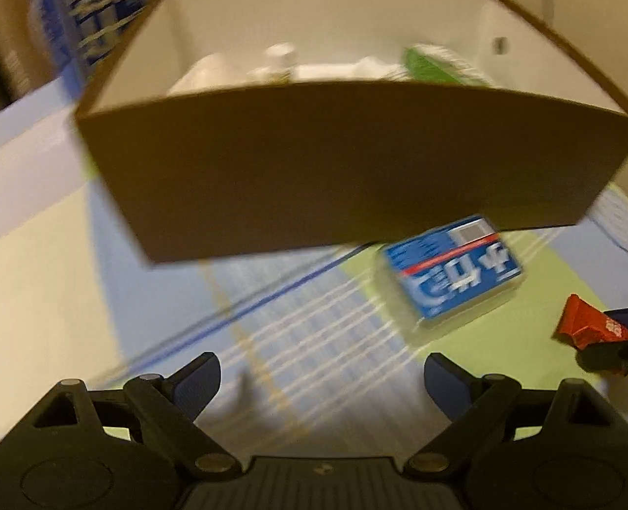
<question>Next: depth of the desk seen at (27,262) minus depth of the box seen at (361,173).
A) 6 cm
B) 3 cm
C) 4 cm</question>
<answer>C</answer>
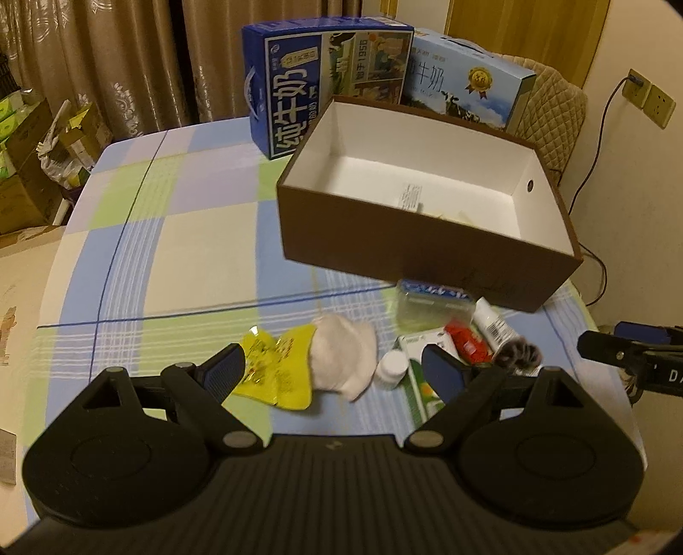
<question>Next: depth of the checked tabletop seen at (179,239) minus depth of the spot at pixel (330,425).
A) 26 cm
B) 13 cm</question>
<answer>B</answer>
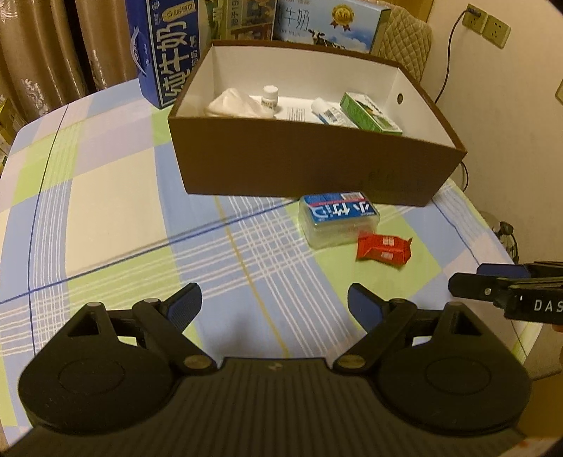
<question>Next: depth of the white tube seen at (331,114) minus depth of the crumpled white cloth seen at (236,104).
A) 11 cm
B) 6 cm
C) 20 cm
D) 36 cm</question>
<answer>B</answer>
